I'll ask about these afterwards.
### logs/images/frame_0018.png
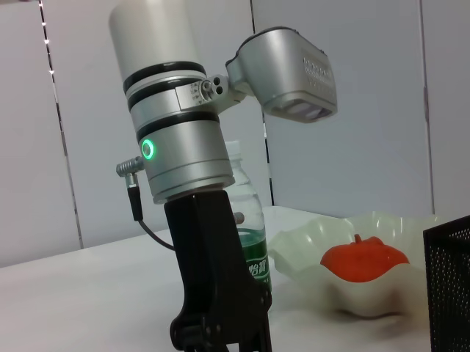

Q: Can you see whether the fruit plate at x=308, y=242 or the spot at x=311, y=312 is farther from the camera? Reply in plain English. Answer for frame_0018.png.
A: Of the fruit plate at x=308, y=242 and the spot at x=311, y=312, the one farther from the camera is the fruit plate at x=308, y=242.
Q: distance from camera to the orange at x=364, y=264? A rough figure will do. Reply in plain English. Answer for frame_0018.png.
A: In camera coordinates, the orange at x=364, y=264 has a depth of 40 cm.
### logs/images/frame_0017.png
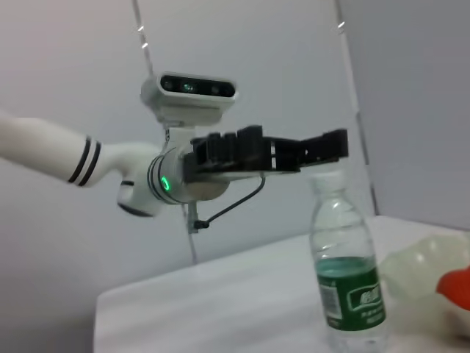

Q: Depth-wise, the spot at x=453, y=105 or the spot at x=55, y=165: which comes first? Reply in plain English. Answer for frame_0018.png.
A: Of the two, the spot at x=453, y=105 and the spot at x=55, y=165, the one nearest the camera is the spot at x=453, y=105.
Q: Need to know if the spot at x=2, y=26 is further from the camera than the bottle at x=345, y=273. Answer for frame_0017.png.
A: Yes.
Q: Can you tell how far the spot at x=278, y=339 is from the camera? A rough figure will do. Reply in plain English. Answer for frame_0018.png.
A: The spot at x=278, y=339 lies at roughly 40 cm from the camera.
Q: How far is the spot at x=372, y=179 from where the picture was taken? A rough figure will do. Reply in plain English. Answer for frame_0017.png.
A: Relative to the camera, the spot at x=372, y=179 sits at a depth of 96 cm.
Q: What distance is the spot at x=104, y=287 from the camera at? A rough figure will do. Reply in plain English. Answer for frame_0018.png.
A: The camera sees the spot at x=104, y=287 at a depth of 59 cm.
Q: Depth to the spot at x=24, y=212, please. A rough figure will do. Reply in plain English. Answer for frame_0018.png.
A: The spot at x=24, y=212 sits 78 cm from the camera.
